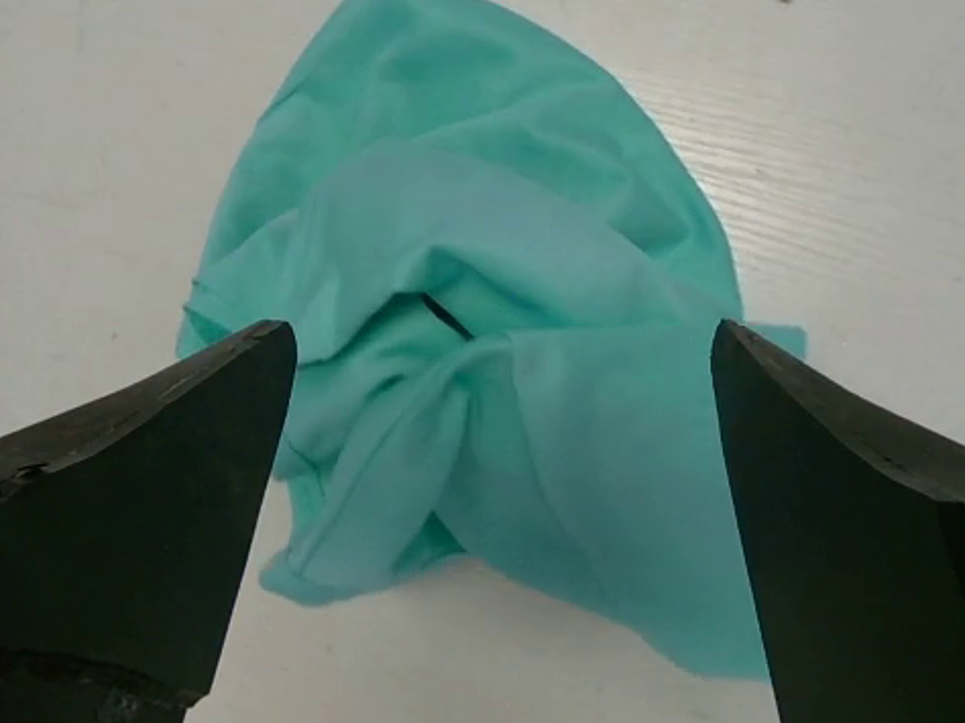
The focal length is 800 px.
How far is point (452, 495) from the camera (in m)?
0.301
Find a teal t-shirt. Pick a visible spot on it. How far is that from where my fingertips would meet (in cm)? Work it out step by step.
Where the fingertips would meet: pixel (500, 345), depth ≈ 14.9 cm
Teal t-shirt: pixel (475, 163), depth ≈ 30.7 cm
Ahead = object depth − fingertip depth = 30.7 − 14.9 = 15.8 cm
Right of the fingertips ≈ -1.6 cm
Down from the fingertips ≈ -5.2 cm
Total distance = √(ahead² + right² + down²) = √(15.8² + (-1.6)² + (-5.2)²) = 16.7 cm
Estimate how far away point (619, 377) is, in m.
0.281
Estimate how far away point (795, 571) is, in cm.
10.5
